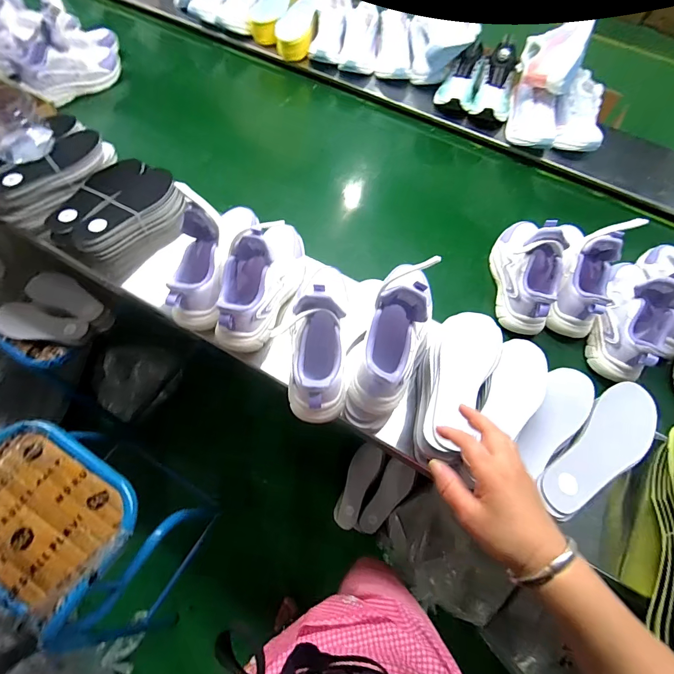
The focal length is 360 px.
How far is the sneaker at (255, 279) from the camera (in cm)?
57.8
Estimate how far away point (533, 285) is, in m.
0.608
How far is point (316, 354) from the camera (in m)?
0.455
